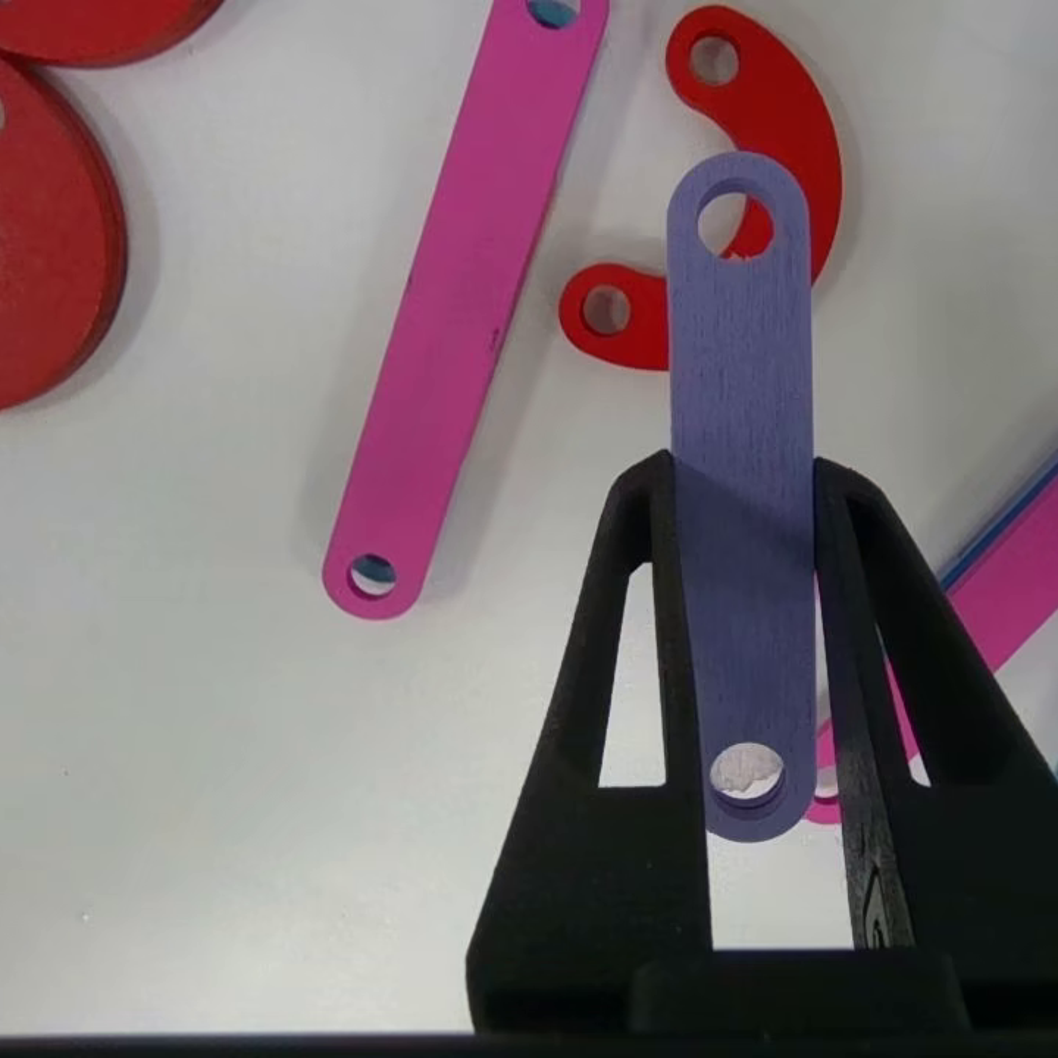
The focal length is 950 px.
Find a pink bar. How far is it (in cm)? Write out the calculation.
Location: (535, 60)
Endpoints: (407, 285), (510, 317)
Span in pixels = sqrt((510 - 407)^2 + (317 - 285)^2) = 108 px
True span: about 2.0 cm
Distance from the camera = focal length * true span / span in pixels = 950 * 2.0 / 108 = 17.6 cm
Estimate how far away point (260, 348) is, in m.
0.19
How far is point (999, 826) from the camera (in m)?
0.07
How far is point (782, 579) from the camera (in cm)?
13.0
